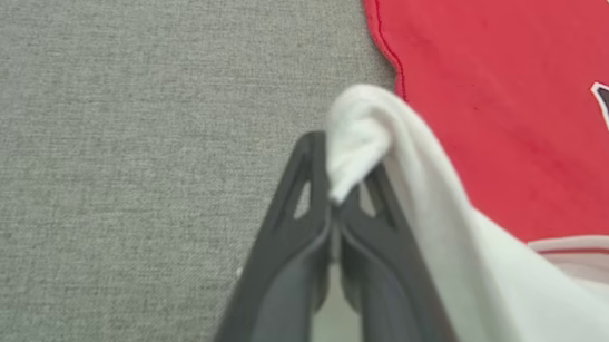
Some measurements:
### From this vantage point, how far off is the spot at pixel (218, 206) in centimeters? Number only.
17.8

### From the camera's point of view, is the spot at pixel (484, 65) or the spot at pixel (77, 108) farther away?
spot at pixel (484, 65)

### I'd like the distance from the camera to the spot at pixel (27, 49). I need it in centimeters. Number only.
20.4

### Is the spot at pixel (175, 135) less than 26 cm out from the lens?
Yes.

### Find the distance between the spot at pixel (218, 206) and the spot at pixel (60, 177). I need it in centimeters. Number only.
5.2

### From where this photo was taken, how far away is the spot at pixel (269, 111) in centimeters? Number only.
20.0

